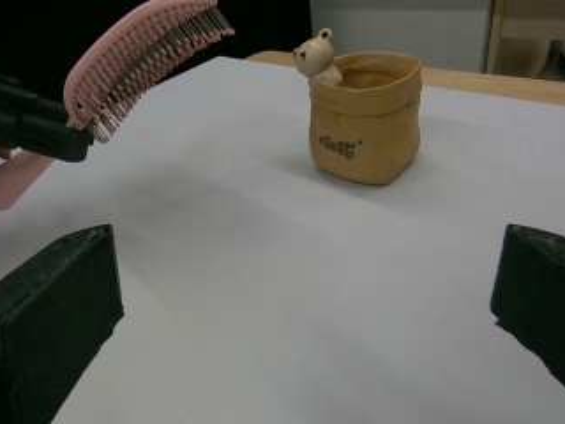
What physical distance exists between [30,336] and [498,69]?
1.606m

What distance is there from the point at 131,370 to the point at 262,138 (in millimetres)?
251

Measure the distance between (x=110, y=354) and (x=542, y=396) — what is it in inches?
8.37

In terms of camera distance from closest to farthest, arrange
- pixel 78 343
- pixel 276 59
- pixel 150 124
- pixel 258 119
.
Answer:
pixel 78 343, pixel 258 119, pixel 150 124, pixel 276 59

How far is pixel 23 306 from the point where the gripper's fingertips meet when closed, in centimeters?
7.1

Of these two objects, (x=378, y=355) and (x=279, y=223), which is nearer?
(x=378, y=355)

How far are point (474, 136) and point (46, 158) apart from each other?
1.084ft

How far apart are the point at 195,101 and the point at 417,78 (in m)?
0.326

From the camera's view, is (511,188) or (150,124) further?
(150,124)

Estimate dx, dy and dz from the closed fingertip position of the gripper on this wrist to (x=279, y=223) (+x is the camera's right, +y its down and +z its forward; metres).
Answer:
(-0.007, 0.000, 0.166)

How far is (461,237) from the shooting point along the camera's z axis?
9.33 inches

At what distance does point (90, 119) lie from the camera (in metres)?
0.248

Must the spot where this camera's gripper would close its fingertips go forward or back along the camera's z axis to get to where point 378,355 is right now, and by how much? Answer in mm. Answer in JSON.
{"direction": "forward", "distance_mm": 74}

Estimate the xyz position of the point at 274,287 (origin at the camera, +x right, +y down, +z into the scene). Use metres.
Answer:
(-0.005, 0.045, 0.233)

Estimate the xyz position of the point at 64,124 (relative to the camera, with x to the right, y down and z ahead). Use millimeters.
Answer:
(-146, -59, 250)

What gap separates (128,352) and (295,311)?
98 mm

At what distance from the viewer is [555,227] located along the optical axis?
0.231 m

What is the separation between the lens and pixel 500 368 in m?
0.173

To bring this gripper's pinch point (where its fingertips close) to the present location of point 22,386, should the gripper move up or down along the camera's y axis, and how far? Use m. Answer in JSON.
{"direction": "down", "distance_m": 0.019}

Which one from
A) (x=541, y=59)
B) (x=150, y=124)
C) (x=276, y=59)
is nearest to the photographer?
(x=150, y=124)

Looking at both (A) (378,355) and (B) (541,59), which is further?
(B) (541,59)

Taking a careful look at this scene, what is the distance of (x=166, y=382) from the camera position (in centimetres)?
19.5

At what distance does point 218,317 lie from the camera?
222 mm

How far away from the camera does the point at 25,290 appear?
61mm

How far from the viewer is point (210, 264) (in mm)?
258

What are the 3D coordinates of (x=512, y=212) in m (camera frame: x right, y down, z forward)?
(0.145, 0.001, 0.246)

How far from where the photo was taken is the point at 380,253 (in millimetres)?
238
